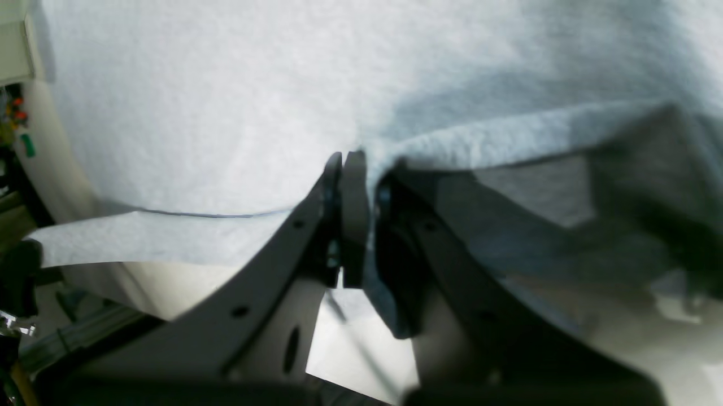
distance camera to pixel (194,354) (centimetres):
4.9
